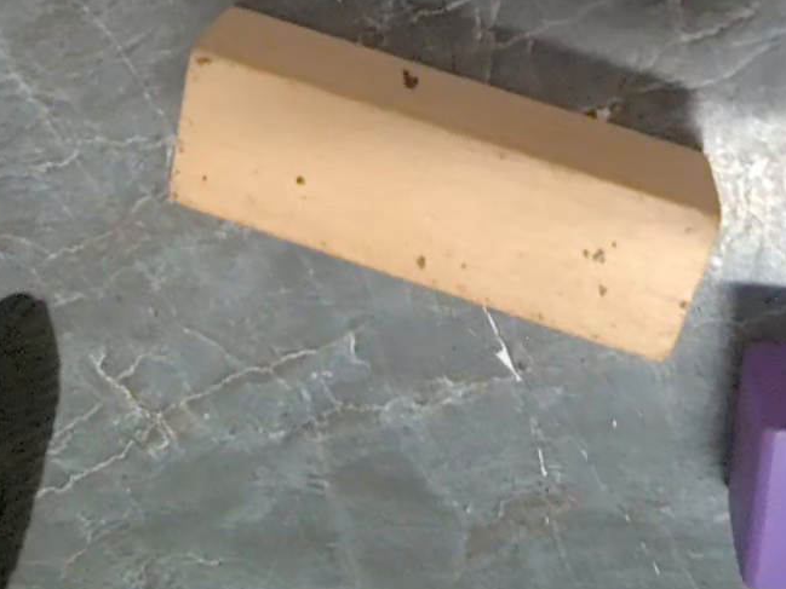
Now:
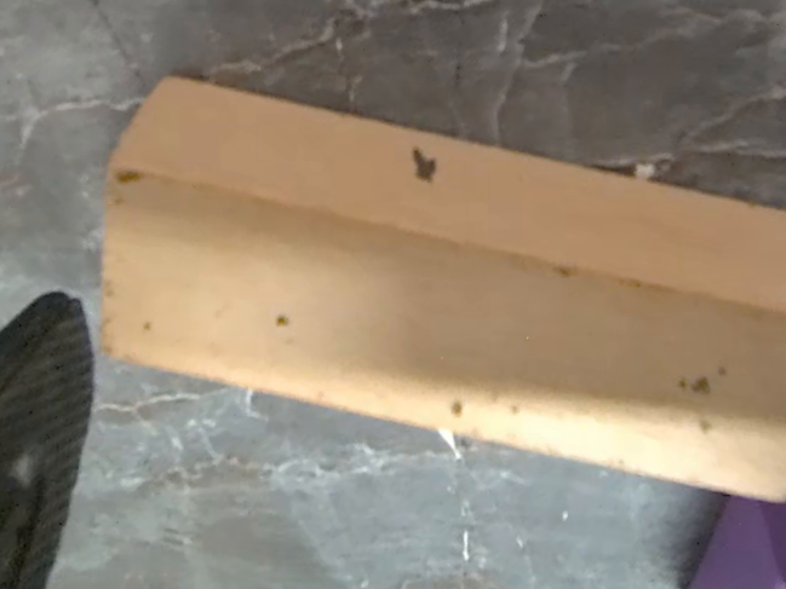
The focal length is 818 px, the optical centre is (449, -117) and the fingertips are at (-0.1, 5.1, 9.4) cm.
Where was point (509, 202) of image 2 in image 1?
[469, 108]
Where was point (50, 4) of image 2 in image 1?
[174, 56]
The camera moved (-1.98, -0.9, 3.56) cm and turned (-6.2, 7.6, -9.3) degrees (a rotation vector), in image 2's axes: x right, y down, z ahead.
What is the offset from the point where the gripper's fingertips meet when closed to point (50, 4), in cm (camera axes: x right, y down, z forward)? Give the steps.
In image 1: (174, 56)
Lens distortion: small
Without the rotation = (174, 56) rotated by (6.2, -7.6, 9.3) degrees = (33, -85)
Parallax in y = -85 - 4 = -89 px
Pixels from centre = -85 - (-117) = 32 px
Depth = (focal length * move down - pixels from centre * move ahead) / parallax = (818 * (-0.9) - 32 * 3.56) / (-89) = (-736.2 - 113.92) / (-89) = -850.12 / (-89) = 9.6 cm
Right of the camera = (x - centre x) * depth / focal length = (50 - 449) * 9.6 / 818 = -4.7 cm
Down from the camera = (y - centre y) * depth / focal length = (4 - (-117)) * 9.6 / 818 = 1.4 cm
Offset = (right, down, depth) - fingertips = (-4.7, 1.4, 9.6) - (-0.1, 5.1, 9.4) = (-4.6, -3.7, 0.2) cm
Between the fingers? no
